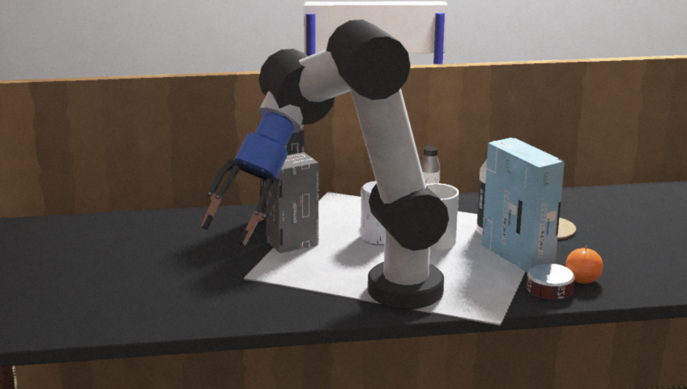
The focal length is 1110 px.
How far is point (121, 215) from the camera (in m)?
2.329
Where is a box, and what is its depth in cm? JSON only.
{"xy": [522, 203], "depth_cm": 206.4}
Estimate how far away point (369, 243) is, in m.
2.201
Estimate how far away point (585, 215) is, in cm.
234.7
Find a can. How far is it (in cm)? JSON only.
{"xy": [550, 282], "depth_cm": 198.7}
